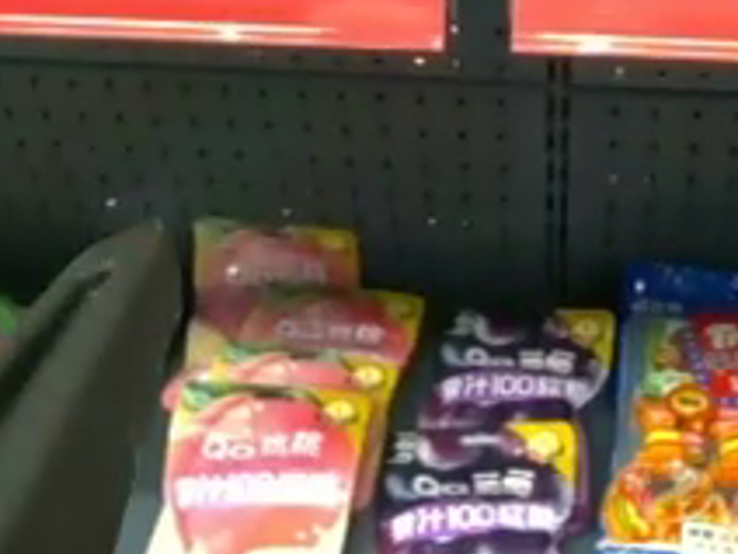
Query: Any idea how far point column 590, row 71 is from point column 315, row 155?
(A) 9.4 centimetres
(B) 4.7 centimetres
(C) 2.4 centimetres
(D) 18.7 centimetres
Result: D
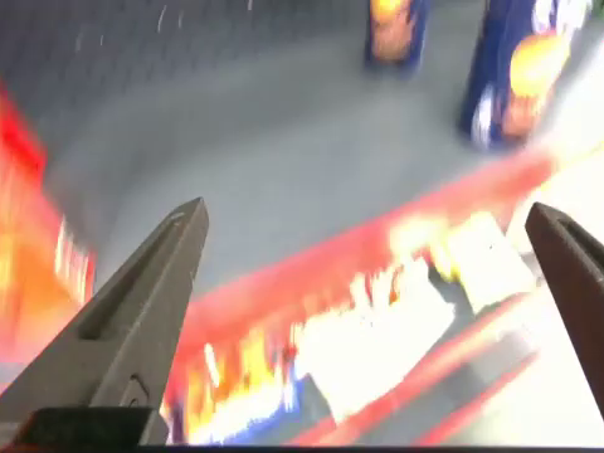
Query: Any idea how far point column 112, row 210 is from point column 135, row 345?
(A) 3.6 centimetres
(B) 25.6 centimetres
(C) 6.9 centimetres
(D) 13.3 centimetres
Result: B
